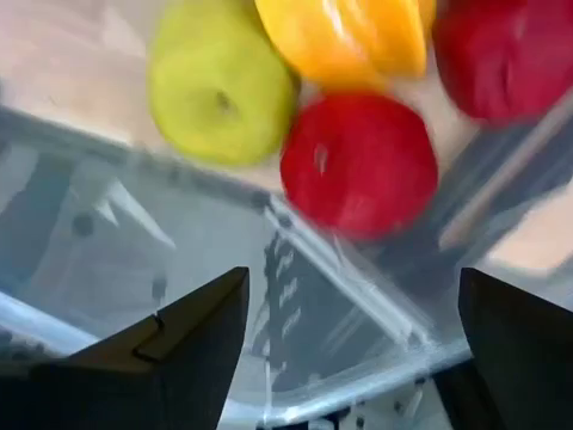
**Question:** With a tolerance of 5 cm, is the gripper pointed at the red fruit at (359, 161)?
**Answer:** Yes

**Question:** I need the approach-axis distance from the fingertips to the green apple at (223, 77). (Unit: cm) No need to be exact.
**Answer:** Looks like 6 cm.

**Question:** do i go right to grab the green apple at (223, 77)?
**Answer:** No

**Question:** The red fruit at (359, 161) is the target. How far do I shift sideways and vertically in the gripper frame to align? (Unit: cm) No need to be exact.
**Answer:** The gripper should go 1 cm to the right and 2 cm up.

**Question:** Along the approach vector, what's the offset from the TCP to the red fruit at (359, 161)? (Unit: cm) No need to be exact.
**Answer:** 6 cm more.

